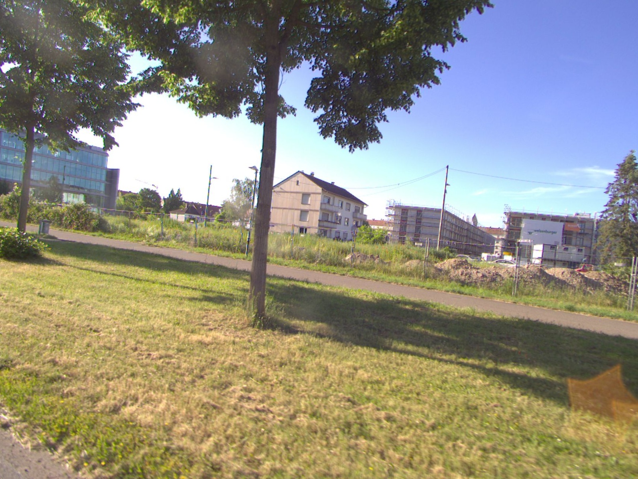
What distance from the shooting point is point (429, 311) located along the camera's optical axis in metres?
9.55

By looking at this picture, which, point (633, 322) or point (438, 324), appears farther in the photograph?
point (633, 322)

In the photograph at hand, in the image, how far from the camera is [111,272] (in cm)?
1181

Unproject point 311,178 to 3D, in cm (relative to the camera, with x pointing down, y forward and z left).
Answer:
(-1063, 7175, 132)

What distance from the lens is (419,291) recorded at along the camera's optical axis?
46.6 ft

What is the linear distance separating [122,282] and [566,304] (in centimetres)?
1335

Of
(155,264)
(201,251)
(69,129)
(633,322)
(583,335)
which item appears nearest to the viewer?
(583,335)

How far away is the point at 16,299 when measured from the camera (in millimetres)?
6820

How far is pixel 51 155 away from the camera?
1436 centimetres

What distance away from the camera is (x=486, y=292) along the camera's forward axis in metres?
14.4

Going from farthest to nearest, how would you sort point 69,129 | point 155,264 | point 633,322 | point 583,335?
point 155,264 > point 69,129 > point 633,322 > point 583,335

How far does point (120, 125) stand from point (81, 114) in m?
1.16

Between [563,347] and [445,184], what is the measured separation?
29.3 metres

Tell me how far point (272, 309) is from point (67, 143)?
1154cm

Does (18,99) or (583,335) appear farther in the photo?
(18,99)

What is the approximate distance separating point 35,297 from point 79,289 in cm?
153

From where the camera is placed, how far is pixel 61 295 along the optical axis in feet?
25.7

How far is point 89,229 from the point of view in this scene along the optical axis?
96.2 feet

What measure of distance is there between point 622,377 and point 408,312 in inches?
168

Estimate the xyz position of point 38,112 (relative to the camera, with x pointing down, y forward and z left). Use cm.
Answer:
(-427, 1406, 987)

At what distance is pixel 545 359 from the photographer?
6.28 meters

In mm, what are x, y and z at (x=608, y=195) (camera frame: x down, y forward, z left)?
(-6447, 59946, -44324)

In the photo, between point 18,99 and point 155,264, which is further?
point 155,264
